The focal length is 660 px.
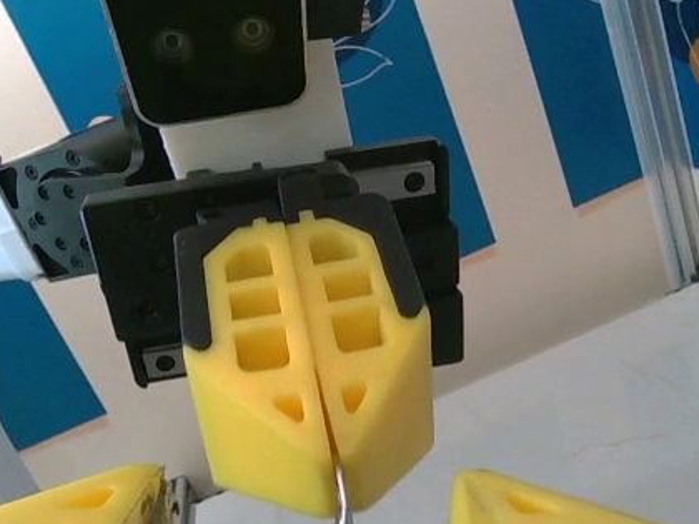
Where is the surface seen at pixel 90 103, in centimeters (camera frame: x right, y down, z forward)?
(-28.6, -17.5, 70.2)

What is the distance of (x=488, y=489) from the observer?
82 millimetres

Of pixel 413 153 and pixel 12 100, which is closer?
pixel 413 153

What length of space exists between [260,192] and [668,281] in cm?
86.7

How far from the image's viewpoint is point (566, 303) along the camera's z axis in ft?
2.91

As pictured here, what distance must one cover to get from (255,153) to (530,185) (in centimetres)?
70.0

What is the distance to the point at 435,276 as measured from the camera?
0.634 feet

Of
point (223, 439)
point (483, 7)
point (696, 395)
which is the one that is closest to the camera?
point (223, 439)

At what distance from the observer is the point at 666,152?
82.9cm

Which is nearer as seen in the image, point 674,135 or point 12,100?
point 12,100

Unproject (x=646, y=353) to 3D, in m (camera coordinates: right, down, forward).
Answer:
(0.328, 0.102, 0.748)

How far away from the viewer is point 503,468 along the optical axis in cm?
66.3

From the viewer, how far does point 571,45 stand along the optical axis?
79.1cm

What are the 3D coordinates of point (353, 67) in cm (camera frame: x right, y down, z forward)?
(0.4, -22.2, 74.8)

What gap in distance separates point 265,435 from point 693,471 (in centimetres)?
57.7

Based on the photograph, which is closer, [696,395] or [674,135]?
[696,395]

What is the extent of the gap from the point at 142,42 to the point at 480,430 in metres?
0.66

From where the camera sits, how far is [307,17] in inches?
5.98

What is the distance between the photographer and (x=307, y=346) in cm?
12.6

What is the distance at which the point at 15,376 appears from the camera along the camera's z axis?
30.33 inches

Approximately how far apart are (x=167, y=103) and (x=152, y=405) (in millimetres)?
723

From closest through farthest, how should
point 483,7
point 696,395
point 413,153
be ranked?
point 413,153
point 696,395
point 483,7

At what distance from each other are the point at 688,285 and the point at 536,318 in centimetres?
20.5
